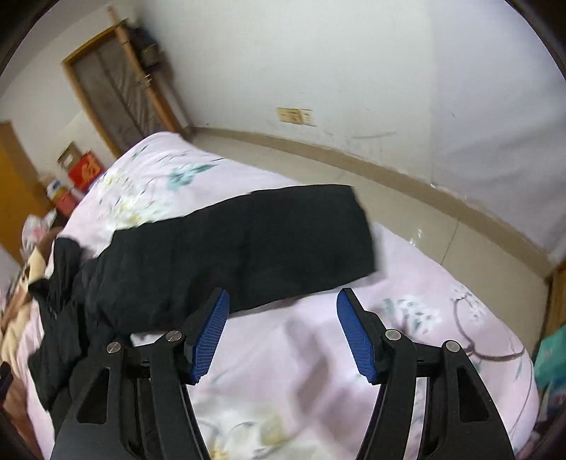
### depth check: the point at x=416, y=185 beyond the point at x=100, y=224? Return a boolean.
true

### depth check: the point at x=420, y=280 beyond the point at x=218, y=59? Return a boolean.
false

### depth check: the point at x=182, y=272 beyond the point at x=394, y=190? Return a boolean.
false

